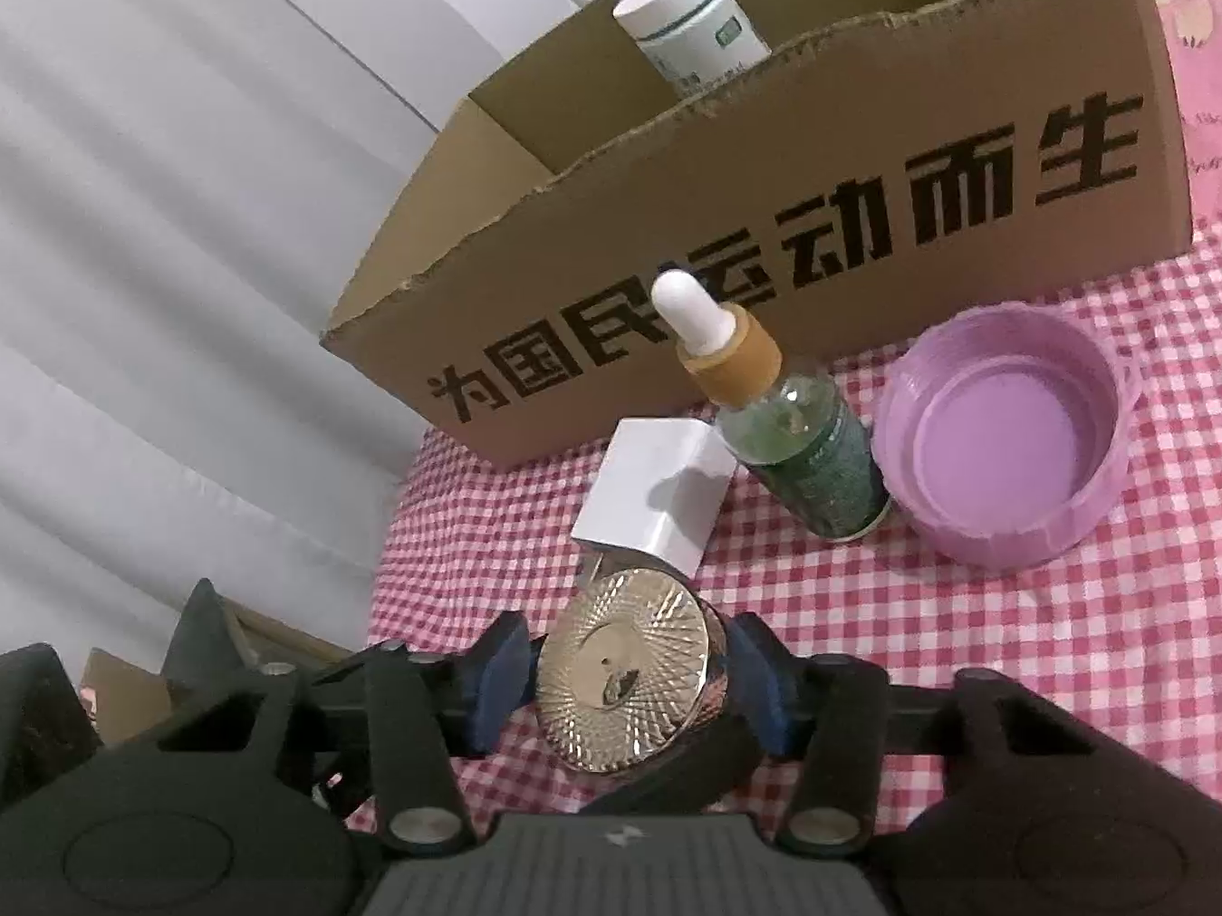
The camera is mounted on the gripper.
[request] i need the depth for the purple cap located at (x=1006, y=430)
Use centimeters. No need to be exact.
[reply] 17 cm.
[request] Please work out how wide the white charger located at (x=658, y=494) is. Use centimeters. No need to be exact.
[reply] 4 cm.
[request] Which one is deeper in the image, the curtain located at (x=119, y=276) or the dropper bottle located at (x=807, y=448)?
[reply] The curtain.
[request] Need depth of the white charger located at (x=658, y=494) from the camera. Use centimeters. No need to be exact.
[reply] 22 cm.
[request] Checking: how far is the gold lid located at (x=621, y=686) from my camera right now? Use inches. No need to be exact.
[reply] 6 in.
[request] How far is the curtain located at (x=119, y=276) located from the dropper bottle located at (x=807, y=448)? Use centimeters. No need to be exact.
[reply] 119 cm.
